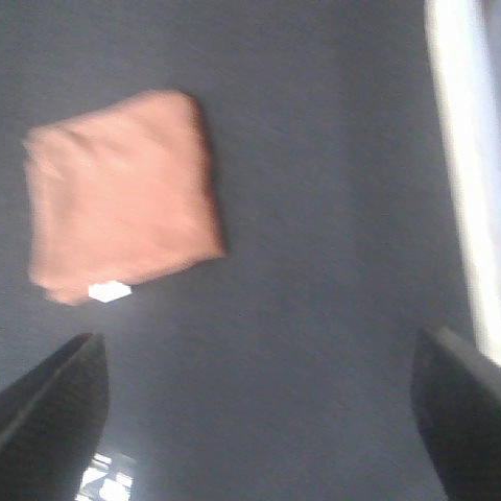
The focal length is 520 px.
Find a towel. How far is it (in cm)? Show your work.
Position in the image: (121, 192)
Edge pixels: (104, 109), (130, 283)
Apparent span = √((130 - 104)² + (283 - 109)²) = 176 px
Real span ≈ 16.9 cm
Depth = focal length · real span / apparent span = 520 · 16.9 / 176 = 49.9 cm
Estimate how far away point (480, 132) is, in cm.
41.5
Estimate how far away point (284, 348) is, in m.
0.430
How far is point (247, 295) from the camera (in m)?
0.444
